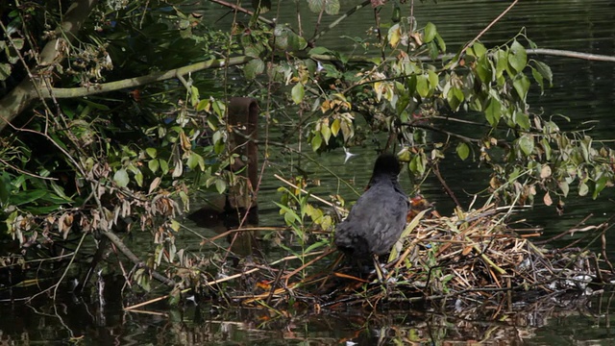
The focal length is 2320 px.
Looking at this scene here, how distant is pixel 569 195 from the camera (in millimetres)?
21062

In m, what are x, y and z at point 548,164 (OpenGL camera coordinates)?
(1.66, 0.06, -16.05)

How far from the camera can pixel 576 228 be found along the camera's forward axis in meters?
16.8

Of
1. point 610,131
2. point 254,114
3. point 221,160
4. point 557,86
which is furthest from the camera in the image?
point 557,86

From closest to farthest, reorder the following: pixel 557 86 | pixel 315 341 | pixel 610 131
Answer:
pixel 315 341, pixel 610 131, pixel 557 86

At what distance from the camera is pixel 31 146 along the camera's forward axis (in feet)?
58.0

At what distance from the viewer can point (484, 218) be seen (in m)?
16.1

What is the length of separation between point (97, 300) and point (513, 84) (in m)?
4.43

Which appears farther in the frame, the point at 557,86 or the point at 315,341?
the point at 557,86

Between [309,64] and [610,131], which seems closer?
[309,64]

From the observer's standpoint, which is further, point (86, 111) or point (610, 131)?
point (610, 131)

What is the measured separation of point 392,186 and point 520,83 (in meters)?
1.90

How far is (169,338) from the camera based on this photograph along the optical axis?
14.5 m

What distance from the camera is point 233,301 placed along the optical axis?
16156 mm

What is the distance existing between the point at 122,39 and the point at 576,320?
17.8ft

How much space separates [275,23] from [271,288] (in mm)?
1820

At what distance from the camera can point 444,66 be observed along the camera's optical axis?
46.7ft

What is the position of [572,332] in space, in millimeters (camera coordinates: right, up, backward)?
(1530, -919, -13430)

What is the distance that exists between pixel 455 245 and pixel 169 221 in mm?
2021

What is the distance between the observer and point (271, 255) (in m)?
18.8

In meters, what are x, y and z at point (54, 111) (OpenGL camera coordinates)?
(-1.89, 0.46, -17.37)

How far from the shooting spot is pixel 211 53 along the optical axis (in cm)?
2192

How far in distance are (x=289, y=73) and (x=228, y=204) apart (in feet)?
28.2
